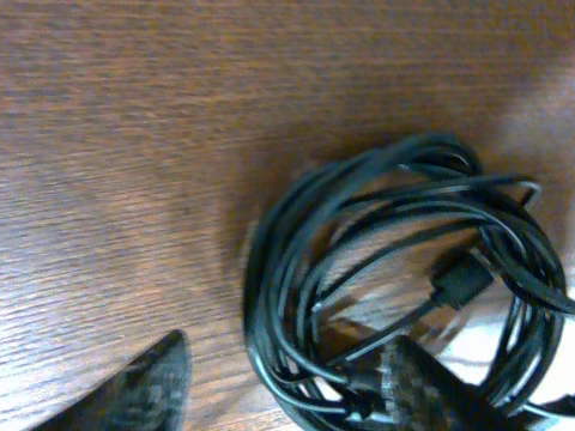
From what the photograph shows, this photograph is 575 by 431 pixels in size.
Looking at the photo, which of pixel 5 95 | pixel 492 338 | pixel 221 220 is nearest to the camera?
pixel 5 95

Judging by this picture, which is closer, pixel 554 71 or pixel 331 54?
pixel 331 54

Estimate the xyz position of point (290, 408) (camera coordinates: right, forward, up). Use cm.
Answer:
(0.1, 13.3, -6.6)

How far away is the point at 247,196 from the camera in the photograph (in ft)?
0.368

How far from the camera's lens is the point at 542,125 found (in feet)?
0.431

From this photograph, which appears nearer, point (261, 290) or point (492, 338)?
point (261, 290)

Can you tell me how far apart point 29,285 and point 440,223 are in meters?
0.126

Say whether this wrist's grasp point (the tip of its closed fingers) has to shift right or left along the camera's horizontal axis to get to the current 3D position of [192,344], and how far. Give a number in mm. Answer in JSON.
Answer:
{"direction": "left", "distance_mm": 32}

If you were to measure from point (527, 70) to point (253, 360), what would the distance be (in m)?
0.129

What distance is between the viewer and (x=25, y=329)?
0.108m

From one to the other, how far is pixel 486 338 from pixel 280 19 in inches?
5.71

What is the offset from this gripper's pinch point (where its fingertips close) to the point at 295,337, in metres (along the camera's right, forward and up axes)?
(0.001, 0.032, -0.006)

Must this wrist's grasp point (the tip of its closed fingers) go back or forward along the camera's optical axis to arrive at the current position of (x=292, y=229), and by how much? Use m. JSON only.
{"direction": "forward", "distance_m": 0.020}

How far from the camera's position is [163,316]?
0.117 meters

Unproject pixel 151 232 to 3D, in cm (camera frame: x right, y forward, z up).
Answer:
(-3.8, 10.8, -0.5)

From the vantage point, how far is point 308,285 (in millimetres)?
123

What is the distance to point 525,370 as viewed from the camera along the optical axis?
5.49 inches

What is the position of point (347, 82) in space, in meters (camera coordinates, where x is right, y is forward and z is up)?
(0.017, 0.109, 0.037)

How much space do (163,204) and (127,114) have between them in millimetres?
25

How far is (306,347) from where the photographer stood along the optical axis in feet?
0.421

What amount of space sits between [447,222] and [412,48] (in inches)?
2.30

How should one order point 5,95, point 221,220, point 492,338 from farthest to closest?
point 492,338, point 221,220, point 5,95

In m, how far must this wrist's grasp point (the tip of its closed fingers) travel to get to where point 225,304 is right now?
0.034

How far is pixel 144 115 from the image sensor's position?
0.098 metres

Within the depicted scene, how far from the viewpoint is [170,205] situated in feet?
0.352

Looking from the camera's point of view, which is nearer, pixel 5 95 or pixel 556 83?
pixel 5 95

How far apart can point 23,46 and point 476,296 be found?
0.154m
